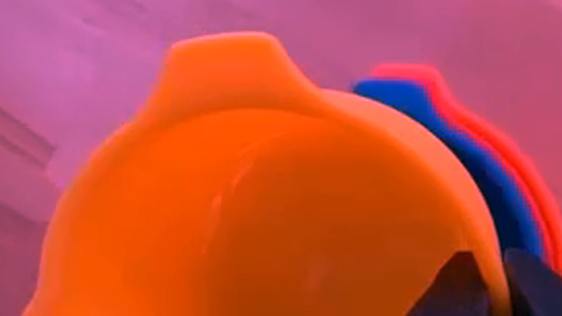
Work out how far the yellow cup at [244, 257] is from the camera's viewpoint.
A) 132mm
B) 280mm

A

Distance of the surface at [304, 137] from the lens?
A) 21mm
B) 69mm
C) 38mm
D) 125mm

D

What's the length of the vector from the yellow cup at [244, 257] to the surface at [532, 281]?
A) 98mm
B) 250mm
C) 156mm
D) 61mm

D

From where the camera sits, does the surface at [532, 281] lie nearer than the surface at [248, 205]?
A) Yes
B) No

A

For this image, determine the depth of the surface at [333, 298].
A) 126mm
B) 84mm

A

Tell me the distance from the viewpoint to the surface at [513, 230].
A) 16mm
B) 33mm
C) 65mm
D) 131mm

D

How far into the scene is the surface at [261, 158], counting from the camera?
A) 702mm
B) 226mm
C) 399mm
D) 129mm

D

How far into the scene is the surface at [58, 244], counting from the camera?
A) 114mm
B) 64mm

A

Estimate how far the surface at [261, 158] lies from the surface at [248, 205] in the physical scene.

10mm.

